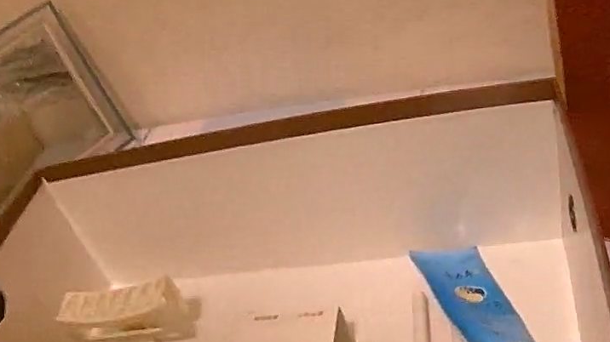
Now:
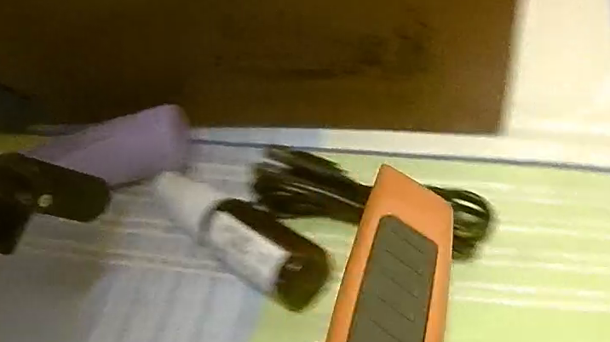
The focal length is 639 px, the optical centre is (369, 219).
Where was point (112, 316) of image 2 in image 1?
out of view
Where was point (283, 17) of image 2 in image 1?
out of view
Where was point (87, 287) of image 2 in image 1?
out of view
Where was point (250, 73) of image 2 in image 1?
out of view
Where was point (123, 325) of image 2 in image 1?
out of view
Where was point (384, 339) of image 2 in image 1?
out of view
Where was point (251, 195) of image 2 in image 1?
out of view
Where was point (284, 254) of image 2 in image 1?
out of view
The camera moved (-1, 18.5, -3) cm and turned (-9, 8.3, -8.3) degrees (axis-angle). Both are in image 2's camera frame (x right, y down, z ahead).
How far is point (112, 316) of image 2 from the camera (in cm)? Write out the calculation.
Match in image 1: out of view, so can't triangulate
Depth by eye ≈ 22.7 cm
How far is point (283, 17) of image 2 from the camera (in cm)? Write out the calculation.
Match in image 1: out of view, so can't triangulate
Depth by eye ≈ 24.5 cm
